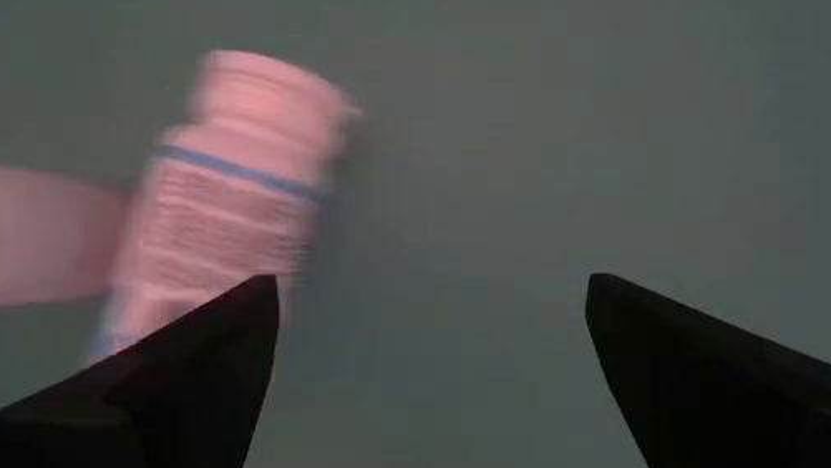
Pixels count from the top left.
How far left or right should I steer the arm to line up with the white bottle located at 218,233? I'd say 5.3 cm to the left.
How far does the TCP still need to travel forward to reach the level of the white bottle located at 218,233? Estimated 2.9 cm.
